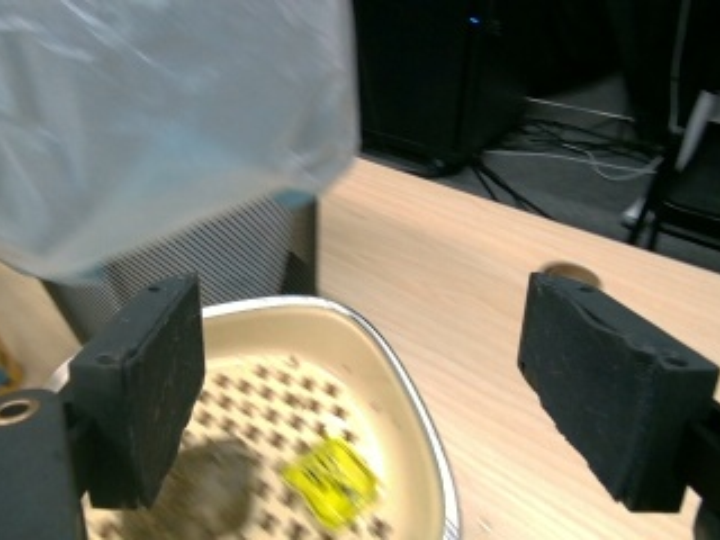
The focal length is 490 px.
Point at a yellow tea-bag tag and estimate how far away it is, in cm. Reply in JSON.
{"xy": [331, 478], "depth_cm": 18.4}
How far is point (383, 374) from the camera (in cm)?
19.8
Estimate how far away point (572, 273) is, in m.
0.43
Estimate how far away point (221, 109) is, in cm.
18.8
